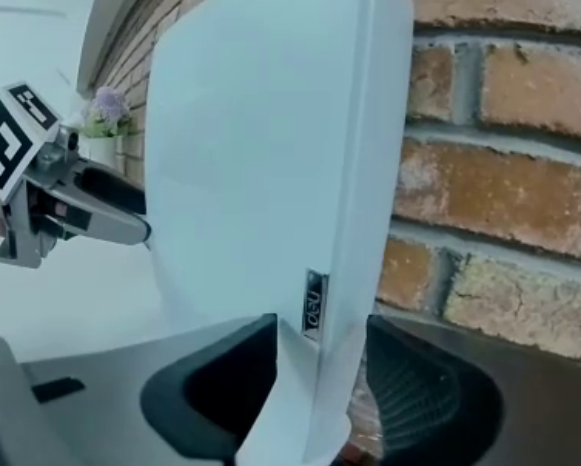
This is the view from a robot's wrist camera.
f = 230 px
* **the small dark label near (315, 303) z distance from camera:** 103 millimetres
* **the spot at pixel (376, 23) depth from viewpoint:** 66 millimetres
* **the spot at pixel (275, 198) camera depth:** 106 millimetres
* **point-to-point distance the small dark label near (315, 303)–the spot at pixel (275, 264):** 26 millimetres
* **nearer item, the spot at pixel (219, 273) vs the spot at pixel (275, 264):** the spot at pixel (275, 264)
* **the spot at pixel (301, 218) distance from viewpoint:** 100 millimetres
